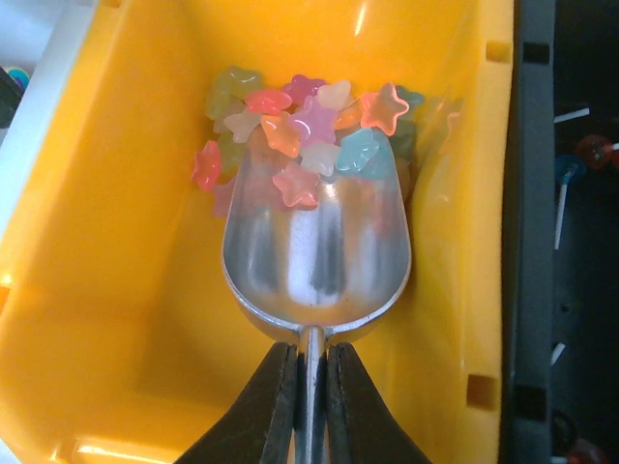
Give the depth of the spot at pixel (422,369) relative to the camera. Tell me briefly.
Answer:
That's 10.6 centimetres.
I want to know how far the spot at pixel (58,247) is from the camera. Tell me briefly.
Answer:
Estimated at 9.8 centimetres.
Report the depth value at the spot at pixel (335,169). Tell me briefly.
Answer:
Maybe 14.3 centimetres.
